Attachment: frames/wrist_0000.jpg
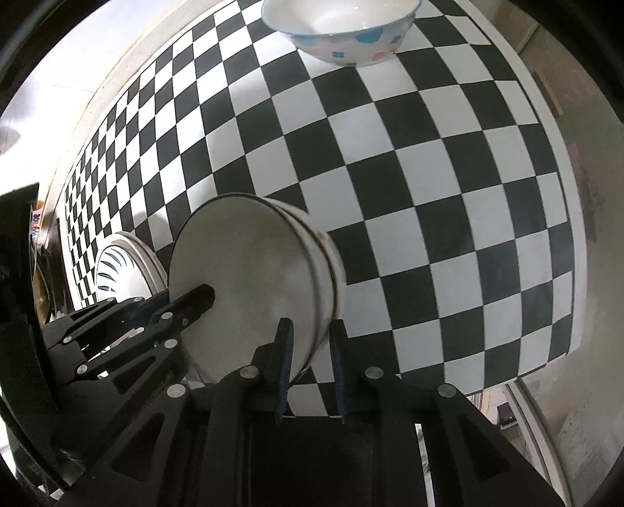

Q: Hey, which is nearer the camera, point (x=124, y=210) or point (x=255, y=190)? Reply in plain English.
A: Of point (x=124, y=210) and point (x=255, y=190), nearest the camera position is point (x=255, y=190).
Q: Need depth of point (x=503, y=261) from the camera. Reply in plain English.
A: The photo places point (x=503, y=261) at a depth of 151 mm.
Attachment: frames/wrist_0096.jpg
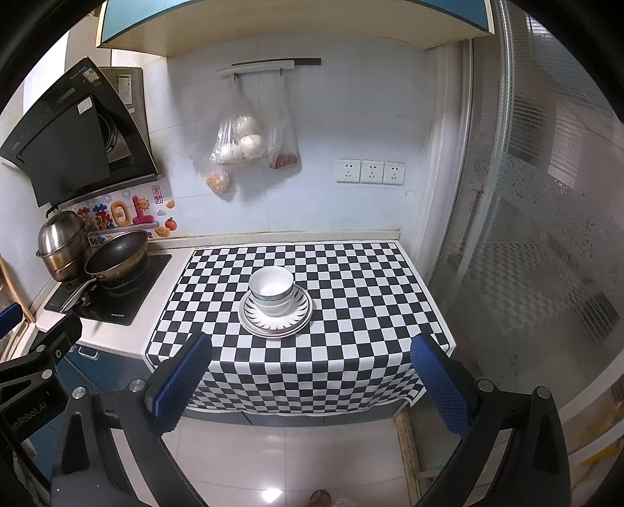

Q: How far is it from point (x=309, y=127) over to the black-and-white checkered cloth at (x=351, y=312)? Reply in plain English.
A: The distance from point (x=309, y=127) to the black-and-white checkered cloth at (x=351, y=312) is 605 mm.
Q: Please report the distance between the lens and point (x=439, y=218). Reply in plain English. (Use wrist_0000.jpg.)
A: The photo places point (x=439, y=218) at a depth of 164 mm.
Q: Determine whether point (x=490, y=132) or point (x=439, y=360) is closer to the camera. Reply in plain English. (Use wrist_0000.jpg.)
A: Checking point (x=490, y=132) against point (x=439, y=360), the one with less depth is point (x=490, y=132).
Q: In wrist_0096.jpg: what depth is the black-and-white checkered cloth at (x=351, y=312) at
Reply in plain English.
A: Along the camera's viewing axis, the black-and-white checkered cloth at (x=351, y=312) is 625 mm out.
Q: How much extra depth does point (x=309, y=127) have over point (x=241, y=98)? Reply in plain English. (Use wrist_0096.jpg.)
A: The extra depth of point (x=309, y=127) over point (x=241, y=98) is 130 mm.
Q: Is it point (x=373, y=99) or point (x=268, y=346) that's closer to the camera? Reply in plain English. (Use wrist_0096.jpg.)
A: Of point (x=373, y=99) and point (x=268, y=346), the shallower in depth is point (x=268, y=346).
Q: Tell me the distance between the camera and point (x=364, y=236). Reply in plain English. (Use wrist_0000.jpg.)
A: Point (x=364, y=236) appears at a camera distance of 185 mm.
